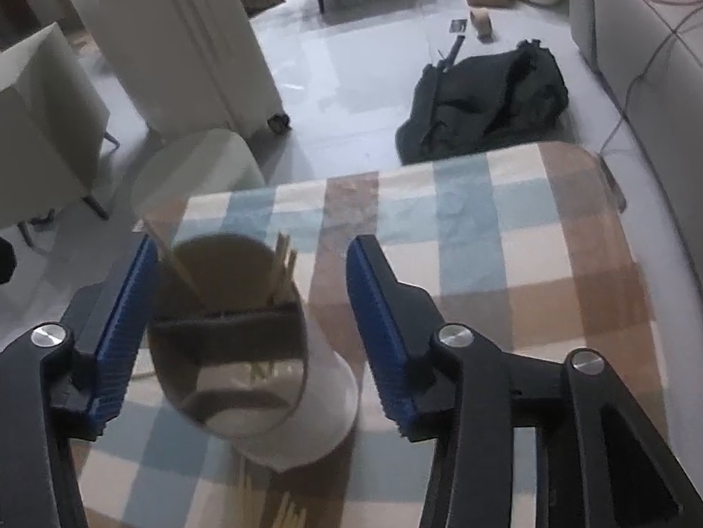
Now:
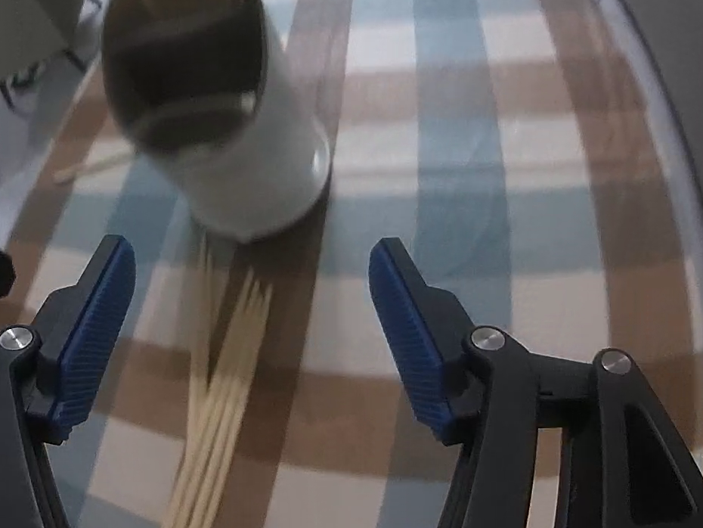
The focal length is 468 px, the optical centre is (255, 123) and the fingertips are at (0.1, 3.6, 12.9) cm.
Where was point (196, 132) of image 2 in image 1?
[235, 400]
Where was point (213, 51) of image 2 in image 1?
[252, 331]
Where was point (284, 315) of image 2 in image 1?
out of view
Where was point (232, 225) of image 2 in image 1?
[269, 459]
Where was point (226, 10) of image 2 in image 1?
[267, 307]
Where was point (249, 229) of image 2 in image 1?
[284, 464]
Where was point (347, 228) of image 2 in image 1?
[373, 459]
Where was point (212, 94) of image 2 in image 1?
[249, 361]
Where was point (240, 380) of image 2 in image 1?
out of view
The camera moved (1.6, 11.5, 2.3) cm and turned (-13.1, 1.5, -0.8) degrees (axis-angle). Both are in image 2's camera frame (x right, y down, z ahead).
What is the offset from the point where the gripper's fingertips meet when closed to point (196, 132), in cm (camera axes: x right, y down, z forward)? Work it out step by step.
In image 1: (235, 400)
Lens distortion: too large to triangulate
Depth by eye ≈ 26.9 cm
Right of the camera = (x − centre x) × depth ÷ focal length = (196 − 255) × 26.9 ÷ 468 = -3.4 cm
Down from the camera = (y − centre y) × depth ÷ focal length = (132 − 123) × 26.9 ÷ 468 = 0.5 cm
Offset = (right, down, depth) − fingertips = (-3.4, 0.5, 26.9) − (0.1, 3.6, 12.9) = (-3.5, -3.1, 14.0) cm
Between the fingers? no
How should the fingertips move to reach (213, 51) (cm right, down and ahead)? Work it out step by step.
In image 1: (252, 331)
Lens distortion: too large to triangulate
Depth by eye ≈ 27.7 cm
Right of the camera = (x − centre x) × depth ÷ focal length = (213 − 255) × 27.7 ÷ 468 = -2.5 cm
Down from the camera = (y − centre y) × depth ÷ focal length = (51 − 123) × 27.7 ÷ 468 = -4.3 cm
Offset = (right, down, depth) − fingertips = (-2.5, -4.3, 27.7) − (0.1, 3.6, 12.9) = (-2.6, -7.9, 14.8) cm
Between the fingers? no
